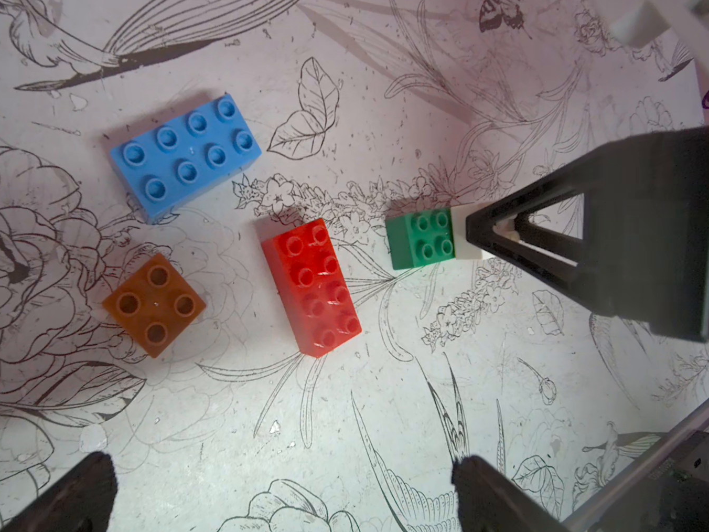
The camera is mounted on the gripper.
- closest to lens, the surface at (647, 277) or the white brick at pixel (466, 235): The surface at (647, 277).
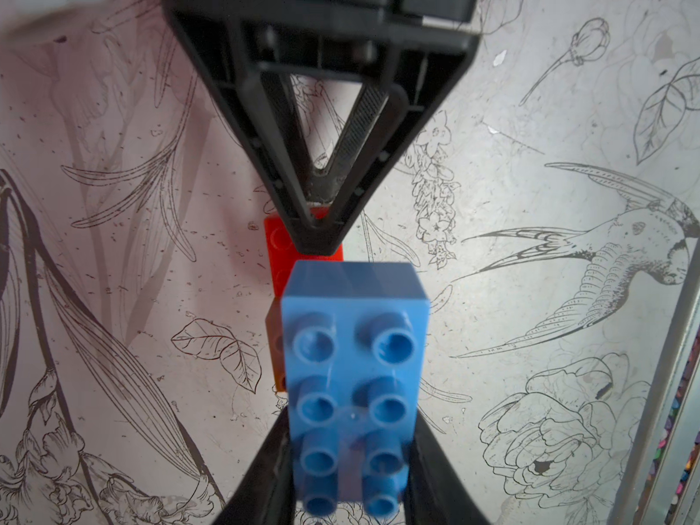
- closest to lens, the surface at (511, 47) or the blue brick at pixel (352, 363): The blue brick at pixel (352, 363).
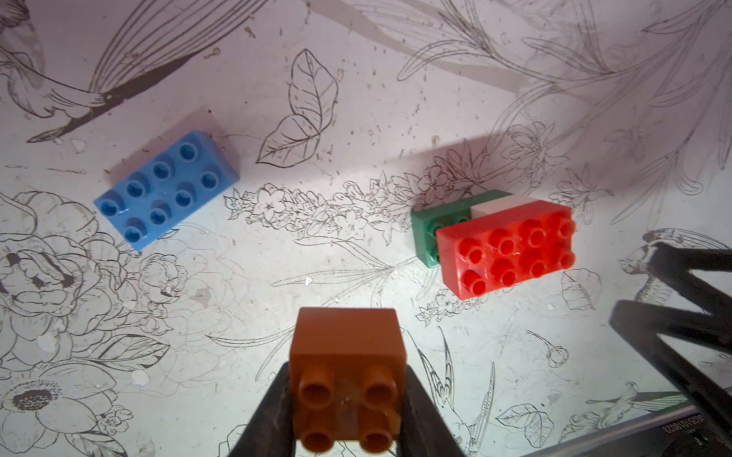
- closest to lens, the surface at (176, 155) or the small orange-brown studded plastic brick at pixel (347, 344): The small orange-brown studded plastic brick at pixel (347, 344).
